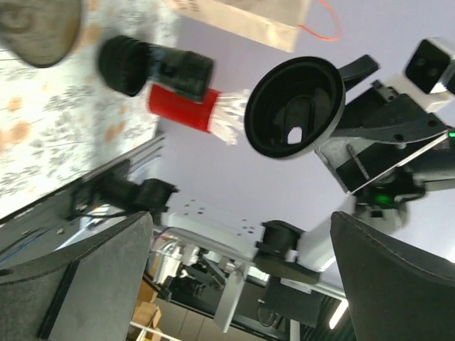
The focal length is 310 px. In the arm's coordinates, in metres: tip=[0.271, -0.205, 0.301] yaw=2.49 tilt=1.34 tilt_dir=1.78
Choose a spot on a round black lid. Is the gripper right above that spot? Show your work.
Round black lid: pixel (296, 102)
Spot straight below the gripper: left of the picture
Offset right in the picture ≈ 0.093 m
Offset up in the picture ≈ -0.113 m
Picture right, in the arm's axes = (cos(yaw), sin(yaw)) = (cos(2.49), sin(2.49)) = (-0.795, 0.606)
Picture up, in the arm's axes = (-sin(yaw), cos(yaw)) = (-0.606, -0.795)
Move = offset right · picture right + offset up · picture up = 0.093 · (-0.795, 0.606) + (-0.113) · (-0.606, -0.795) = (-0.005, 0.146) m
New position = tip + move = (0.271, -0.205) + (-0.005, 0.146) = (0.266, -0.059) m
Distance to move = √((-0.005)² + 0.146²) = 0.146 m
Lined up (within 0.02 m)? 0.146 ≥ 0.02, so no
